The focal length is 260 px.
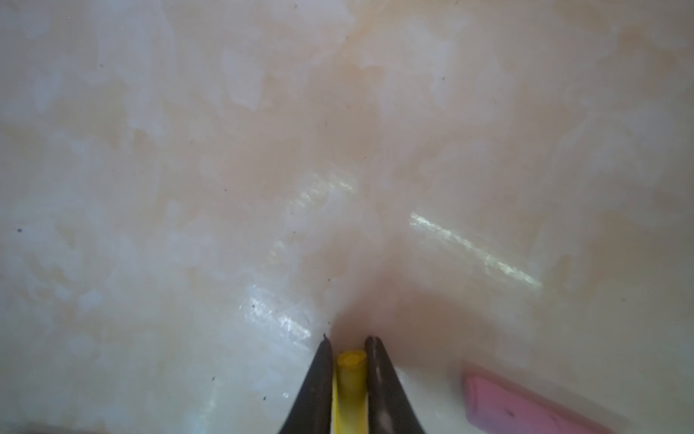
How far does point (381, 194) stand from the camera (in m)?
0.09

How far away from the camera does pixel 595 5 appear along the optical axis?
73 mm

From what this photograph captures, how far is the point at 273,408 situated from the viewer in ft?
0.36

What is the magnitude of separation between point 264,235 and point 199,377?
0.07m

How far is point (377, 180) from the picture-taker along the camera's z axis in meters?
0.09

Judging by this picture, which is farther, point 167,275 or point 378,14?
point 167,275

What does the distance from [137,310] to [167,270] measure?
23 millimetres

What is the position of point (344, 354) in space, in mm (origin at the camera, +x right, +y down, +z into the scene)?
(-1, 48, 97)

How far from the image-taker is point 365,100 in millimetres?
85

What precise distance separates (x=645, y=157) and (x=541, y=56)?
4.4 cm

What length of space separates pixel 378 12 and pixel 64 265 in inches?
6.23

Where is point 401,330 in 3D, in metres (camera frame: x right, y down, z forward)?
(0.020, 0.040, 0.096)

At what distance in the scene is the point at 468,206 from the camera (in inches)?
3.40

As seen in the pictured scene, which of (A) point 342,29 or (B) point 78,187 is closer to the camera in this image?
(A) point 342,29

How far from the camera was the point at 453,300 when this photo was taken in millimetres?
92

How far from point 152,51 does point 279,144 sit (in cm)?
5.7

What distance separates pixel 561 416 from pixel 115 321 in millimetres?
177

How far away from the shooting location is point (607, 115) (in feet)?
0.25

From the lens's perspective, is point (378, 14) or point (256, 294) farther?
point (256, 294)

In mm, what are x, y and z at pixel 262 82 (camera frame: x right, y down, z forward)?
(-30, -45, 89)

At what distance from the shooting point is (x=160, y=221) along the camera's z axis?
102mm
